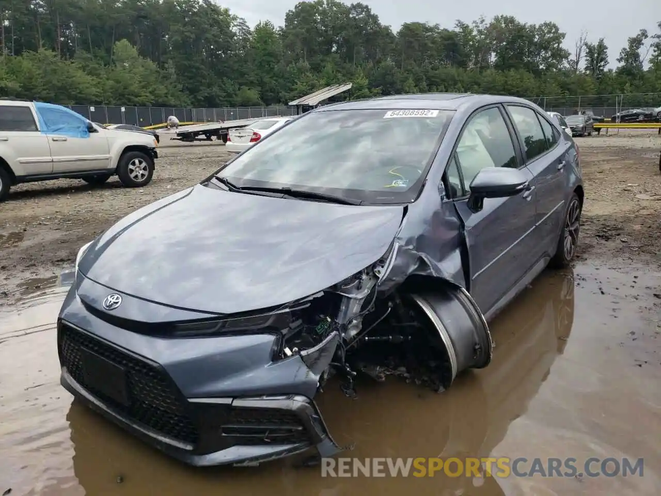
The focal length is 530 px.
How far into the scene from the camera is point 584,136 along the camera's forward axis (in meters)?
29.1

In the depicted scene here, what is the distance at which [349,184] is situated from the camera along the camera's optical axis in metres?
3.02

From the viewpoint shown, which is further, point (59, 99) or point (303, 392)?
point (59, 99)

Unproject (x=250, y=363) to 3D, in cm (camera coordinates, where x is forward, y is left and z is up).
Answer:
(201, 31, -44)

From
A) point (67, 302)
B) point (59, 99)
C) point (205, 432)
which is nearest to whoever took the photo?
point (205, 432)

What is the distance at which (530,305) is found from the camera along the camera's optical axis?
4.17 meters

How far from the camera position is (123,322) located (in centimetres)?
212

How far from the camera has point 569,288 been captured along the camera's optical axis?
4508mm

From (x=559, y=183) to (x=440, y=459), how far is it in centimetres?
282

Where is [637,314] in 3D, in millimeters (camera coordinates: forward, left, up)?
(3902, -2279, -496)

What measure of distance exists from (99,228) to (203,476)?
17.4 ft

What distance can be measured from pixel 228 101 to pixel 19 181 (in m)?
69.3

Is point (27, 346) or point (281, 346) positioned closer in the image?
point (281, 346)

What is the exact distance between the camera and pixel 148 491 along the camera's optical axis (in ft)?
7.16

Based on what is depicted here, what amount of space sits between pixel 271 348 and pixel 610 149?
20575mm

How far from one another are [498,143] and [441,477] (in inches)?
90.7

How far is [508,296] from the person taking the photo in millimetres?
3566

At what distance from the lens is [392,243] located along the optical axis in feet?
8.17

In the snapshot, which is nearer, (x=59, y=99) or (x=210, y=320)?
(x=210, y=320)

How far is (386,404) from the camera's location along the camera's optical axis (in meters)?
2.81

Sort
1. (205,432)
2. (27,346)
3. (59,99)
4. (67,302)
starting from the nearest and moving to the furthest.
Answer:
(205,432) → (67,302) → (27,346) → (59,99)

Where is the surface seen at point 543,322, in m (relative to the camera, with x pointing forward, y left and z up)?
(3.85, -1.56, -0.55)

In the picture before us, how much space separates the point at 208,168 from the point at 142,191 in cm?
415
